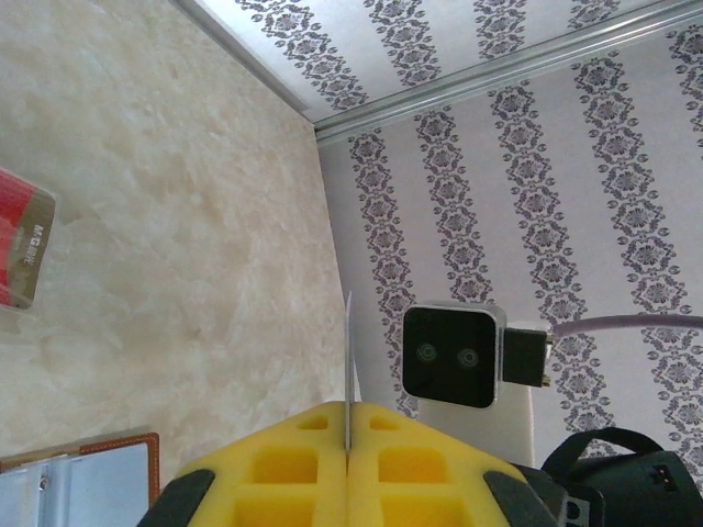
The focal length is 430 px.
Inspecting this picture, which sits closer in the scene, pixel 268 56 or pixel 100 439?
pixel 100 439

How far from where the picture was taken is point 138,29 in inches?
15.40

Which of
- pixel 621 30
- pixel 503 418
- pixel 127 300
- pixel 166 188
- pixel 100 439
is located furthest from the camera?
pixel 621 30

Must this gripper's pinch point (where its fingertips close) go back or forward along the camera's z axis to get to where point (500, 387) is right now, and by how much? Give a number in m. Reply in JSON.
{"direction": "forward", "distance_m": 0.092}

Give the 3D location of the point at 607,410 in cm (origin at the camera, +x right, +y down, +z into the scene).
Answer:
(40.1, 21.8, 65.1)

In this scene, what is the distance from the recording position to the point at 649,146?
0.66 m

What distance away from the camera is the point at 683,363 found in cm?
62.3

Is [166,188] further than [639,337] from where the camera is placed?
No

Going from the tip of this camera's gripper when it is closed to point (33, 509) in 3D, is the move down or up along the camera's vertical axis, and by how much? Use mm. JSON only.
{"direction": "down", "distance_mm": 91}

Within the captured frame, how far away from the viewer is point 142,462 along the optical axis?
0.29 metres

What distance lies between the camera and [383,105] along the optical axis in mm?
795

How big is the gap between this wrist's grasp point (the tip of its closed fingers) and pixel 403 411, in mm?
709

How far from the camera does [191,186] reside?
415 mm

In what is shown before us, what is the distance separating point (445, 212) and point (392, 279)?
0.497ft

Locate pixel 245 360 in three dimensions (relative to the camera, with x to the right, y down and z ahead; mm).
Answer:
(-100, 95, 438)

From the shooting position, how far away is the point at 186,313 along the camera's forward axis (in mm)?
372

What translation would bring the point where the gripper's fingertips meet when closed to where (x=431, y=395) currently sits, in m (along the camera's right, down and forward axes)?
(0.038, 0.023, 0.099)

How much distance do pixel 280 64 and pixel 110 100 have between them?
35.7cm

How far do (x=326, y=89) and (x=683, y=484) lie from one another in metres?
0.69

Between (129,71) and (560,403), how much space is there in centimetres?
71.9

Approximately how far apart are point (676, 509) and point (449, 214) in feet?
1.98

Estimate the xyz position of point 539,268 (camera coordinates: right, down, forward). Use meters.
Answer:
(0.319, 0.002, 0.702)

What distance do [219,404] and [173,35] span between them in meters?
0.37

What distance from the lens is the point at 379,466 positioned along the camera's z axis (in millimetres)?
68

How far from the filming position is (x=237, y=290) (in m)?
0.45

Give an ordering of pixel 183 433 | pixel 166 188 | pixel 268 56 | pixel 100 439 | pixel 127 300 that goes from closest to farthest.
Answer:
pixel 100 439 < pixel 127 300 < pixel 183 433 < pixel 166 188 < pixel 268 56

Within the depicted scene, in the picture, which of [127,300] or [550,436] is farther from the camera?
[550,436]
